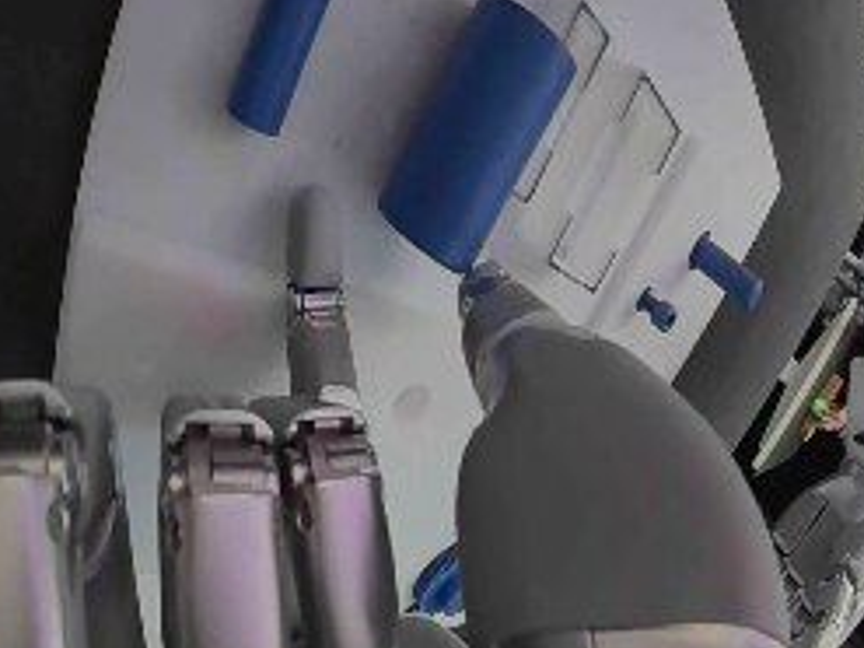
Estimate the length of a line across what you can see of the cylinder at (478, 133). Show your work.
Actual span ≈ 3.1 cm
Endpoints: (426, 106), (528, 160)
Span in the image = √((528 − 426)² + (160 − 106)²) = 115 px
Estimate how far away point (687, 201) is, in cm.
21.3
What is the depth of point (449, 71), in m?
0.122
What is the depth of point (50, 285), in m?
0.112
